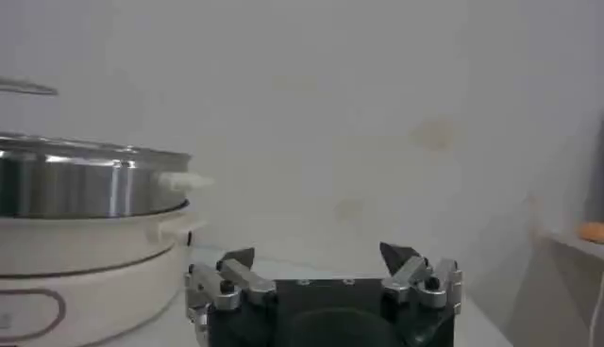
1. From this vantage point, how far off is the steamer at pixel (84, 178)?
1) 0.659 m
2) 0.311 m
2
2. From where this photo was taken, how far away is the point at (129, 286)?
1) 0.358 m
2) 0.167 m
1
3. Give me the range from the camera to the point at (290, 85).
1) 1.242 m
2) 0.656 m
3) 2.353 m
2
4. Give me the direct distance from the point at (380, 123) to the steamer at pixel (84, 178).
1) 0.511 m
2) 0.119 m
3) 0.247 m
1
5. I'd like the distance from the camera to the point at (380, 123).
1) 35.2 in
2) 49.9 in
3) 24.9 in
3
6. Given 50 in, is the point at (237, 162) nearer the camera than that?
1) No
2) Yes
2
